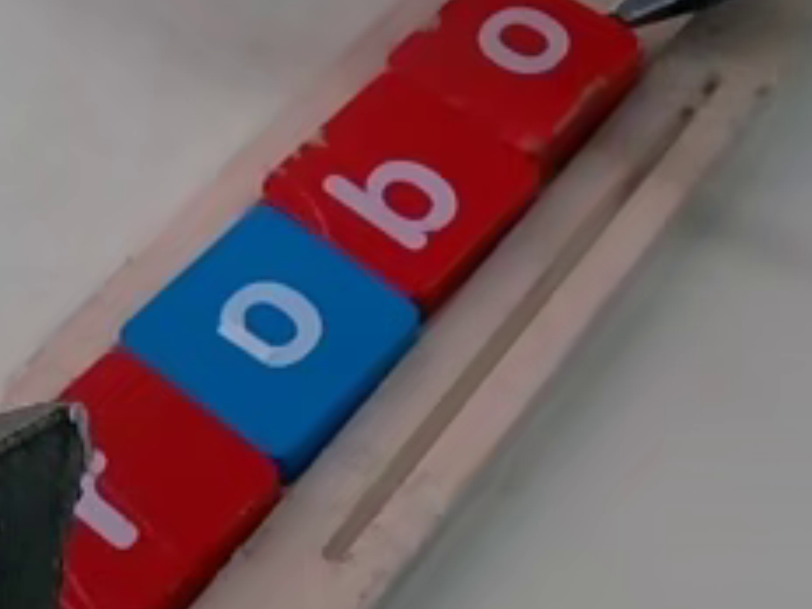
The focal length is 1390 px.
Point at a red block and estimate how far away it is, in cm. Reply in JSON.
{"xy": [407, 187], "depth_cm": 21.1}
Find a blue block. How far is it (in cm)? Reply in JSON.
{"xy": [274, 327], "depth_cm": 19.8}
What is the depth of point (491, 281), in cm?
20.9
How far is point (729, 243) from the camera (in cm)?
21.6
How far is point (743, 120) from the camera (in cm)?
22.9
